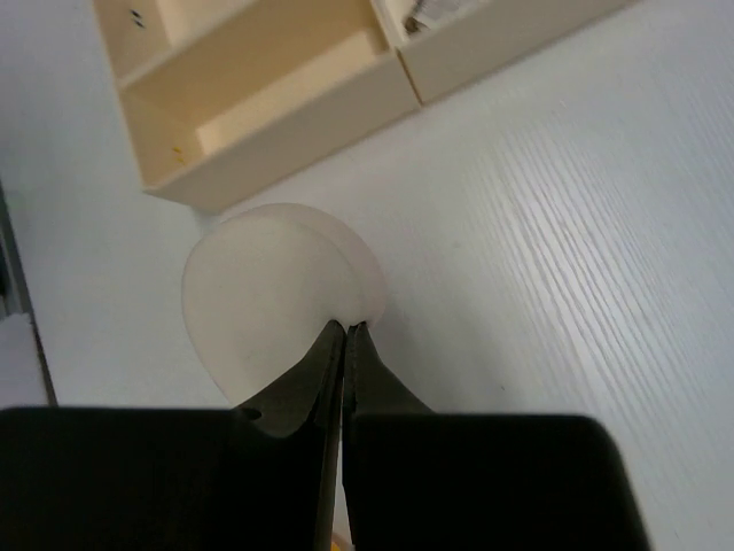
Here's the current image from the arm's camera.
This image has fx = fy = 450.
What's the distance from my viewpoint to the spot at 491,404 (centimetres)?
I'd say 26.8 centimetres.

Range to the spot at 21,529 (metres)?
It's about 0.029 metres away.

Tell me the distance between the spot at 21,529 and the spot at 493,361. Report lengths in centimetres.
My estimate is 26.1 centimetres.

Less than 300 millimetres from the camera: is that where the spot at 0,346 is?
no

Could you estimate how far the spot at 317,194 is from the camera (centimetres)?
The depth is 31.0 centimetres.

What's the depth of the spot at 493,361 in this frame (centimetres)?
26.9 centimetres or so.

